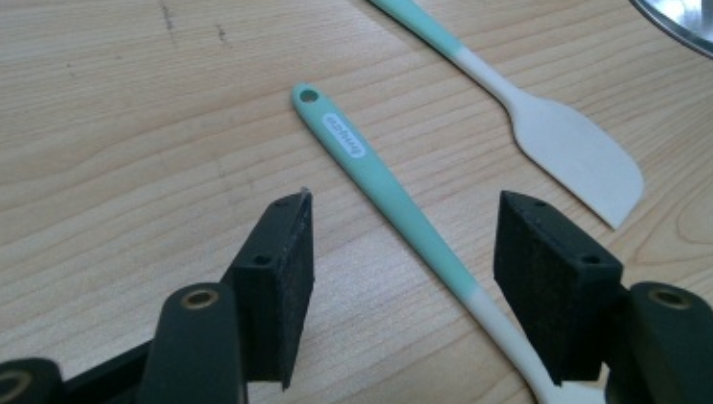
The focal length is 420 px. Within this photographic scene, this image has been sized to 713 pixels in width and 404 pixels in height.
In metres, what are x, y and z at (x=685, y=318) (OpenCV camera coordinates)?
(0.049, 0.017, 0.061)

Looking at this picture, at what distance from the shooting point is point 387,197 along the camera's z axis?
159mm

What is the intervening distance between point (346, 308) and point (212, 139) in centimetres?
8.5

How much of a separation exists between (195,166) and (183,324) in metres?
0.110

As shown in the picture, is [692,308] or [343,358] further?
[343,358]

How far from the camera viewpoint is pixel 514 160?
0.594 ft

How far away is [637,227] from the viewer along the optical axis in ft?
0.569

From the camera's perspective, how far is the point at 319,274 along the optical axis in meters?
0.148

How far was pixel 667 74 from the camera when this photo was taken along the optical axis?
0.727 feet

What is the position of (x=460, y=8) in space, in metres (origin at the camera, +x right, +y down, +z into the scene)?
(0.056, -0.104, 0.223)

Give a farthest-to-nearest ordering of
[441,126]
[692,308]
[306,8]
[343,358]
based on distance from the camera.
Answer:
1. [306,8]
2. [441,126]
3. [343,358]
4. [692,308]

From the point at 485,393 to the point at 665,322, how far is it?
0.088 m

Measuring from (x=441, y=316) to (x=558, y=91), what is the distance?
13.1cm

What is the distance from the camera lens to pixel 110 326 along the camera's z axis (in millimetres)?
132

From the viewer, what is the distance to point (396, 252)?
15.5cm

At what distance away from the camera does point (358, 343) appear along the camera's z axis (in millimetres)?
139

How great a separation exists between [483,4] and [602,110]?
86 mm

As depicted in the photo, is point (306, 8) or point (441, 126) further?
point (306, 8)

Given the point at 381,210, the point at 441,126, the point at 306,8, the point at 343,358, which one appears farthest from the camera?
the point at 306,8

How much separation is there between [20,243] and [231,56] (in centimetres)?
10.8

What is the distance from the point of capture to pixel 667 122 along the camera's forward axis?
20.5cm

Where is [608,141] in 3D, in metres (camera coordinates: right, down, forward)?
(0.117, -0.028, 0.191)

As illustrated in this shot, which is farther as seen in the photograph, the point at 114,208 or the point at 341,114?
the point at 341,114
